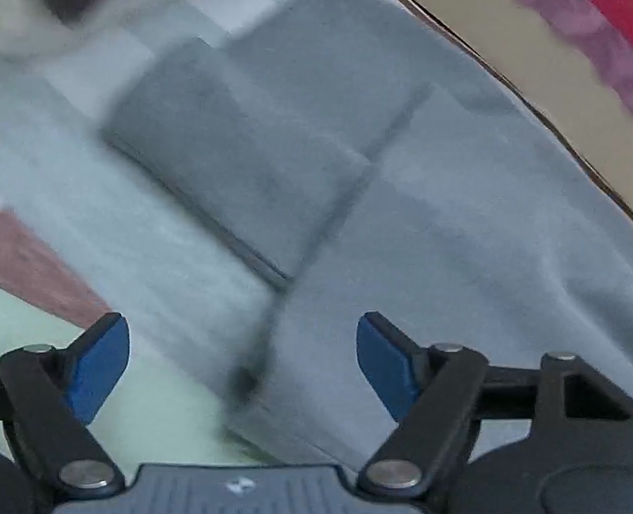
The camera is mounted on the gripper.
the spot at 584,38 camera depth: 451 millimeters.
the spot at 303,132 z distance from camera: 297 millimeters.
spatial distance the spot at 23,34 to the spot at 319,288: 191 millimeters.
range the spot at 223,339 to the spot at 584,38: 466 millimeters.
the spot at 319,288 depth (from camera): 249 millimeters.
